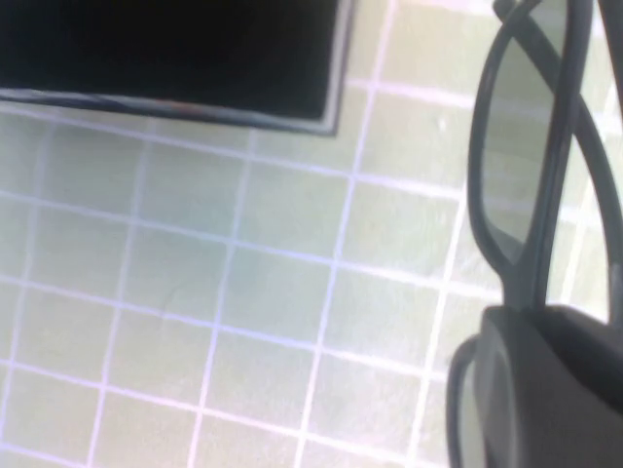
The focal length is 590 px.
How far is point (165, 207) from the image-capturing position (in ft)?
0.88

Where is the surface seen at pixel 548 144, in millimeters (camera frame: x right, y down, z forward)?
(98, -42, 245)

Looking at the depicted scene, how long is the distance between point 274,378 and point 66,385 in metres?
0.10

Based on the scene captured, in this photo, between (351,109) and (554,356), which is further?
(351,109)

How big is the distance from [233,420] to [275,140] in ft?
0.42

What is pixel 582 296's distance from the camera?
0.805 feet

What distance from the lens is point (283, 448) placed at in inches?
10.53

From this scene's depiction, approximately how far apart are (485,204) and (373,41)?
0.282 feet

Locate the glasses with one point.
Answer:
[527,176]

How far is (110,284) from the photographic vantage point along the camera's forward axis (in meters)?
0.27

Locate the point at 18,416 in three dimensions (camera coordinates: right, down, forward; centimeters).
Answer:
(-13.9, 8.1, 28.4)

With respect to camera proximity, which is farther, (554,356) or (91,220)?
(91,220)

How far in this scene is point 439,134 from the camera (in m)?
0.26

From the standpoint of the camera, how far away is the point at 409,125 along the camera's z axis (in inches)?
10.12

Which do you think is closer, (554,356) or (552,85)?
(554,356)

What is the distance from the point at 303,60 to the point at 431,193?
0.257ft

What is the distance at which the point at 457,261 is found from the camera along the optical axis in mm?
254

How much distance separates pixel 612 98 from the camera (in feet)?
0.80
